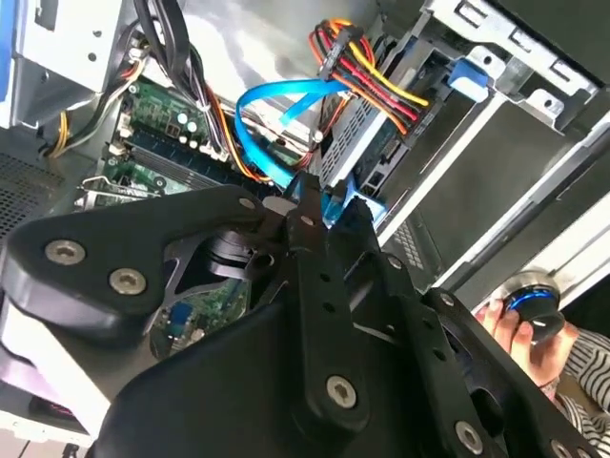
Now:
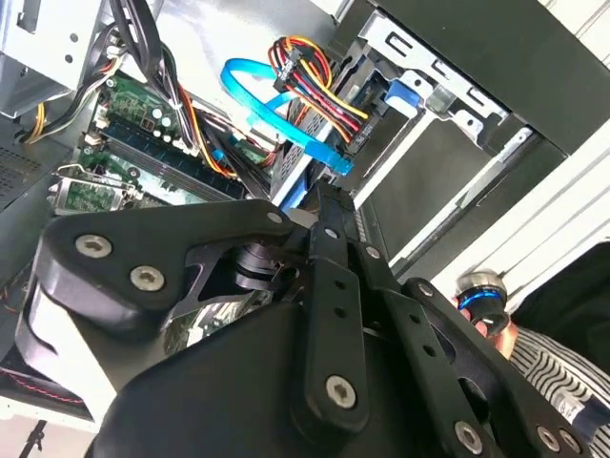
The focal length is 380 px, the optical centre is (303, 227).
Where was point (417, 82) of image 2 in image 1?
[487, 59]
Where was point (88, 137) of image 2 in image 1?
[112, 148]
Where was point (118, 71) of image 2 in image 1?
[141, 76]
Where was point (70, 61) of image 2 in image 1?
[93, 59]
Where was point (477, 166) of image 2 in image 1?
[553, 157]
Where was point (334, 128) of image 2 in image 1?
[387, 119]
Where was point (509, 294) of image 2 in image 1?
[562, 293]
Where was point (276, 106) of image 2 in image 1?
[310, 103]
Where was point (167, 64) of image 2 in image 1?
[194, 64]
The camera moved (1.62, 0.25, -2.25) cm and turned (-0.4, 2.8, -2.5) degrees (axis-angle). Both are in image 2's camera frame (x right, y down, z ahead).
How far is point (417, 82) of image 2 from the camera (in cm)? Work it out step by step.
Same point in image 1: (487, 59)
Lens distortion: small
Corrected for the turn = (487, 59) rotated by (0.4, -2.8, 2.5) degrees = (472, 67)
Parallax in x = 472 - 417 = 55 px
Pixels from centre = 472 - 303 = 169 px
Depth = (focal length * move right - pixels from centre * move ahead) / parallax = (380 * 1.62 - 169 * (-2.25)) / 55 = (615.6 - (-380.25)) / 55 = 995.85 / 55 = 18.1 cm
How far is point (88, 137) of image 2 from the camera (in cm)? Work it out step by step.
Same point in image 1: (112, 148)
Lens distortion: small
Corrected for the turn = (112, 148) rotated by (0.4, -2.8, 2.5) degrees = (92, 134)
Parallax in x = 92 - 88 = 4 px, too small to triangulate
Estimated depth ~ 32.2 cm
